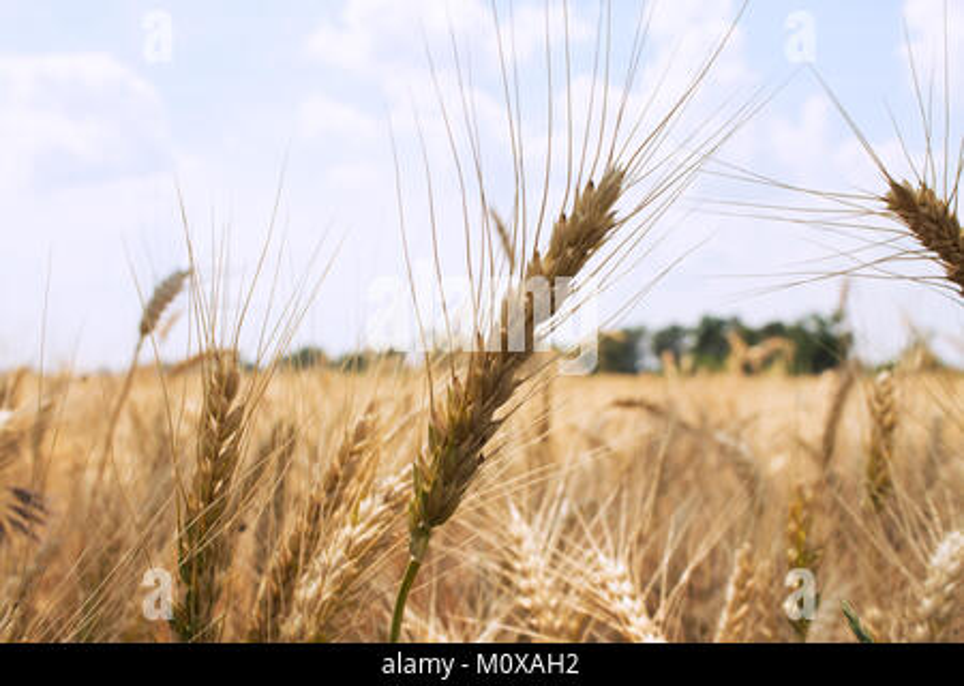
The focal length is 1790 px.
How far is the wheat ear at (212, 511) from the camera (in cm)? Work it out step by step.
Edge pixels: (227, 350), (189, 640)
Real size ~ 7.5 cm
Size in pixels = sqrt((227 - 189)**2 + (640 - 350)**2) = 292 px
Depth = focal length * real size / size in pixels = 1790 * 7.5 / 292 = 46.0 cm
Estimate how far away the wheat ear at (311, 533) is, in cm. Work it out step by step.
Edge pixels: (375, 407), (251, 641)
Real size ~ 7.1 cm
Size in pixels = sqrt((375 - 251)**2 + (641 - 407)**2) = 265 px
Depth = focal length * real size / size in pixels = 1790 * 7.1 / 265 = 48.0 cm
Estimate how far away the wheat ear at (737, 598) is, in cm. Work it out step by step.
Edge pixels: (751, 544), (725, 642)
Real size ~ 3.1 cm
Size in pixels = sqrt((751 - 725)**2 + (642 - 544)**2) = 101 px
Depth = focal length * real size / size in pixels = 1790 * 3.1 / 101 = 54.9 cm
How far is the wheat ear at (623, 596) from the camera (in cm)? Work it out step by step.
Edge pixels: (596, 550), (646, 642)
Real size ~ 3.0 cm
Size in pixels = sqrt((646 - 596)**2 + (642 - 550)**2) = 105 px
Depth = focal length * real size / size in pixels = 1790 * 3.0 / 105 = 51.1 cm
